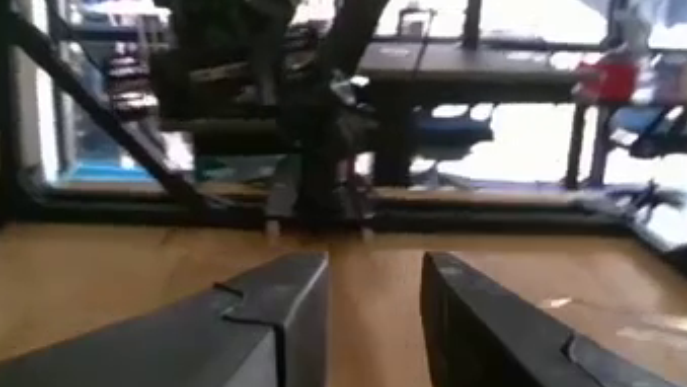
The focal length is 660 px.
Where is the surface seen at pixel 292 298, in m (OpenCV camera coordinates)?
(-0.007, 0.014, 0.086)

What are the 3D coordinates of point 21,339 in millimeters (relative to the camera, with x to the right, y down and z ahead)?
(-251, 113, 504)

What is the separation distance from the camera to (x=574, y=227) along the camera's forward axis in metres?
0.790

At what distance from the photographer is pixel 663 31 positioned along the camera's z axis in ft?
11.368

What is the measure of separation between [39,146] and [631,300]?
676 millimetres

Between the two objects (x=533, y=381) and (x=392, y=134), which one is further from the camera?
(x=392, y=134)

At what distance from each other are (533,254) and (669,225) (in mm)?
183

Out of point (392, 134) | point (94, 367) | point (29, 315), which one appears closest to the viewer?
point (94, 367)

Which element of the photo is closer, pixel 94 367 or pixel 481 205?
pixel 94 367

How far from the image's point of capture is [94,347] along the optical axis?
6.4cm

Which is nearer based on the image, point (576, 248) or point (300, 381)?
point (300, 381)

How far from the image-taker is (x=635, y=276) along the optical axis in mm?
678

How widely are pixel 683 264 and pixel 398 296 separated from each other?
0.304m

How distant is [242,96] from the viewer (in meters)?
0.561

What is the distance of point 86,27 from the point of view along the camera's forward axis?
3.548 metres

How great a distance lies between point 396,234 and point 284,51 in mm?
273

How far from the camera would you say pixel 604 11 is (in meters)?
3.438

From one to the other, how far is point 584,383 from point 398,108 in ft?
3.469

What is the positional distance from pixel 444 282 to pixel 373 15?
0.673 meters

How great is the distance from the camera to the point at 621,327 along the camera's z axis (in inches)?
22.51

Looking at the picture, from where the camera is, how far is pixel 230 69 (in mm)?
551

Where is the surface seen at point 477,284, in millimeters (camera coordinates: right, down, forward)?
(18, 12, 91)

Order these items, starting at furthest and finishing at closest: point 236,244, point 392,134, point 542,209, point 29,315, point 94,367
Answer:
point 392,134
point 542,209
point 236,244
point 29,315
point 94,367
